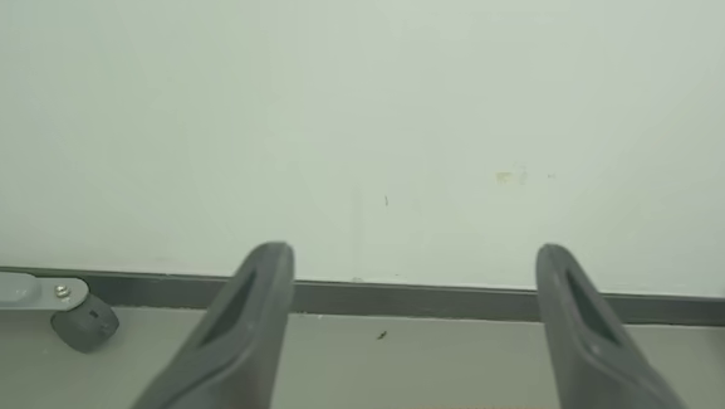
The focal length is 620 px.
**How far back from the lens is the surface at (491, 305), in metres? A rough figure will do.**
roughly 0.72 m

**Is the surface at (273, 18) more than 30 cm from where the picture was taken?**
yes

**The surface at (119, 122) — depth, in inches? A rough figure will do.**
roughly 23 in

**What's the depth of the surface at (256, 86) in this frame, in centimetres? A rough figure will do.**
roughly 56 cm

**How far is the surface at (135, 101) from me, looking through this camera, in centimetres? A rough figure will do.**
roughly 57 cm

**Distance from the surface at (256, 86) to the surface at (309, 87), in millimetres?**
roughly 48 mm

